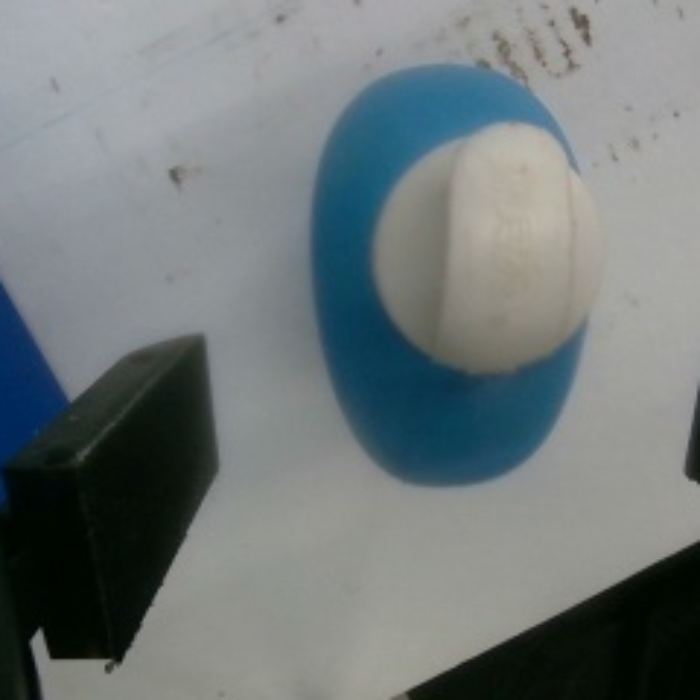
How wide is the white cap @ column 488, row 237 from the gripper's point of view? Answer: 3.0 cm.
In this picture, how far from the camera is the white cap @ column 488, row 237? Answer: 7.8 cm.
